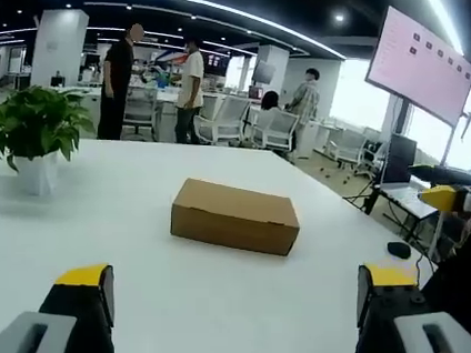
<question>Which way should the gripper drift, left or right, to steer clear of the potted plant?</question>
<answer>Right</answer>
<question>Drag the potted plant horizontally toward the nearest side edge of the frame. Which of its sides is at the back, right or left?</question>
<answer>Right</answer>
